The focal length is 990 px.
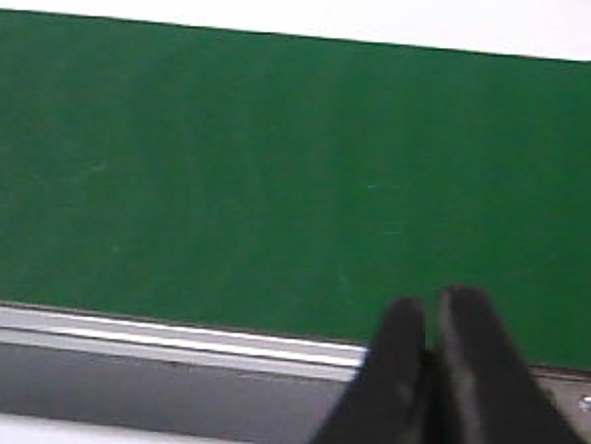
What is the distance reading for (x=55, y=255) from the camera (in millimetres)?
359

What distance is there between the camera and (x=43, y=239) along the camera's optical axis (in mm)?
364

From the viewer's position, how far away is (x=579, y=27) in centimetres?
51.9

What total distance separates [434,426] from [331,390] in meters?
0.254

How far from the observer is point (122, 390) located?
1.215ft

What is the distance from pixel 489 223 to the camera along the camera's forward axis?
0.352 m

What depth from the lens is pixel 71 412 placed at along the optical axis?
39.2 cm

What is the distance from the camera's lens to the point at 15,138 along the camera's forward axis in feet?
1.303

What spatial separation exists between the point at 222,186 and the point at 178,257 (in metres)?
0.034

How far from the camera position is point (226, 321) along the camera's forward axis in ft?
1.101

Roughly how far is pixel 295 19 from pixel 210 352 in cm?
25.3

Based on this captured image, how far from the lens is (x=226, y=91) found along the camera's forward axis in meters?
0.405

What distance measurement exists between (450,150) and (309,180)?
0.181ft

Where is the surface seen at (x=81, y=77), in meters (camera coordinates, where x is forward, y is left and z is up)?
(0.417, 0.087, 0.059)

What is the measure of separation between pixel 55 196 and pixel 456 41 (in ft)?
0.785

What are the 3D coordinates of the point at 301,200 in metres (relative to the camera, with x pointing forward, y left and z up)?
(0.366, -0.002, 0.008)

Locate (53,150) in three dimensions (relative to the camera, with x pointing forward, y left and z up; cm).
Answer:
(39.2, 9.1, 2.8)

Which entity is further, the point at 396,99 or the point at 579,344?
the point at 396,99

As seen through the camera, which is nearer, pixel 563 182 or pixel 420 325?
pixel 420 325

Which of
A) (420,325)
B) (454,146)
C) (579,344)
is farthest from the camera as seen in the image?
(454,146)

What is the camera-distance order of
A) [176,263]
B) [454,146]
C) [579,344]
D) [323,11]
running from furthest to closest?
1. [323,11]
2. [454,146]
3. [176,263]
4. [579,344]

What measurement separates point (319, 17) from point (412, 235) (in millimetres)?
224

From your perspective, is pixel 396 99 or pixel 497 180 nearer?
pixel 497 180
